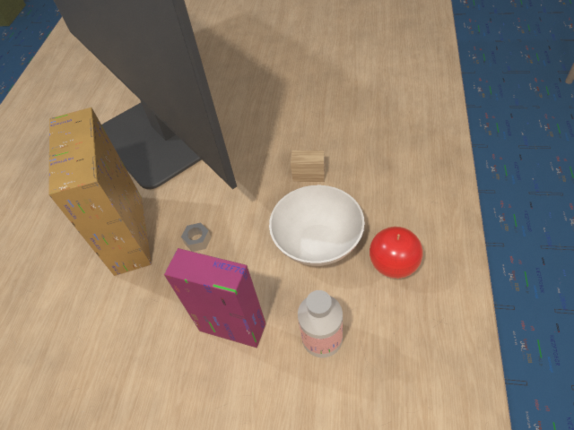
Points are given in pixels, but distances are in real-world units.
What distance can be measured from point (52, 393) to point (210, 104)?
443 millimetres

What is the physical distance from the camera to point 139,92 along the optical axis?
792mm

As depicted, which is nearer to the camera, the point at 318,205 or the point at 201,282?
the point at 201,282

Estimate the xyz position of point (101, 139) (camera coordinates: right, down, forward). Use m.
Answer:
(-0.261, -0.107, 0.666)

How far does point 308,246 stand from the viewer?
0.73m

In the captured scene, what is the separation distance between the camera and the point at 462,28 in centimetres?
237.9

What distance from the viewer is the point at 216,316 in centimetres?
59.5

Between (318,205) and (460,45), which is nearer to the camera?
(318,205)

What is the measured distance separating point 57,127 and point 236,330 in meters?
0.37

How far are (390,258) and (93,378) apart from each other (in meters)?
0.44

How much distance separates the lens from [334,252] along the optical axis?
0.72 m

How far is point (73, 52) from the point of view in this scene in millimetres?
1117

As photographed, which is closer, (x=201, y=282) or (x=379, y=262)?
(x=201, y=282)

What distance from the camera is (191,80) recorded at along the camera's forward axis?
54.7cm

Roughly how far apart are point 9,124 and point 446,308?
919 mm

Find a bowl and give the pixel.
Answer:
(317, 225)

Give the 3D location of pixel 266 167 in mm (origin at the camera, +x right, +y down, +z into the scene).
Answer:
(-36, -84, 842)

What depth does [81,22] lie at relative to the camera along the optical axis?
837 millimetres
